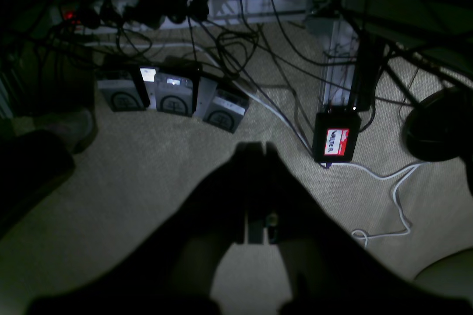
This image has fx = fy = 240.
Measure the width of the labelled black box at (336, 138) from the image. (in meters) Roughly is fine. 0.10 m
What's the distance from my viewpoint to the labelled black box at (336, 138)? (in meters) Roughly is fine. 0.58 m
